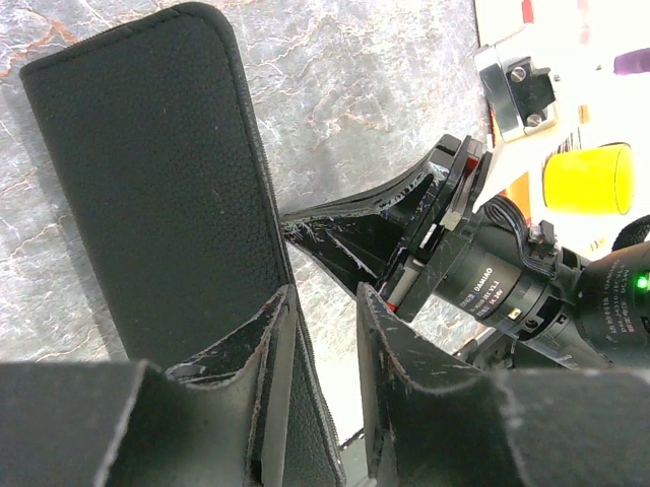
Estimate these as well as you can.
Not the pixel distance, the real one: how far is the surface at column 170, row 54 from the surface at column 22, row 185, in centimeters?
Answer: It comes to 10.5 cm.
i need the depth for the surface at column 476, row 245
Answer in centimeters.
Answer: 19.9 cm.
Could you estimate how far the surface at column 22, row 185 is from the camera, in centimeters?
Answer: It's about 18.1 cm away.
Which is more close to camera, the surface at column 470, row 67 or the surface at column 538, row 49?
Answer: The closer one is the surface at column 538, row 49.
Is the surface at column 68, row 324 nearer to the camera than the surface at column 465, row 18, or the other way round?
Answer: The surface at column 68, row 324 is nearer the lens.
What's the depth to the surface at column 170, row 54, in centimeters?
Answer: The depth is 13.5 cm.
